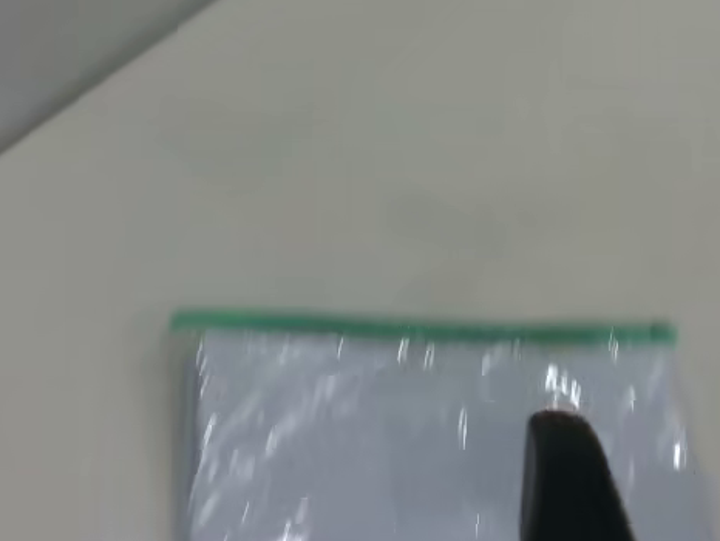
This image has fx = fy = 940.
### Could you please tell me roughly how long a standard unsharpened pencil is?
A standard unsharpened pencil is about 19 centimeters long.

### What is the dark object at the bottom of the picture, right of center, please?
Probably a black gripper finger

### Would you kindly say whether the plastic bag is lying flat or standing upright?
Lying flat

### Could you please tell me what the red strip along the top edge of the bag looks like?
The strip along the top edge of the bag is actually green, and it looks like a straight, narrow band.

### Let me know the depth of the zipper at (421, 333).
54.3 centimetres

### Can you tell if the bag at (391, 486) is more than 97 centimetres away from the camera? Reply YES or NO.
NO

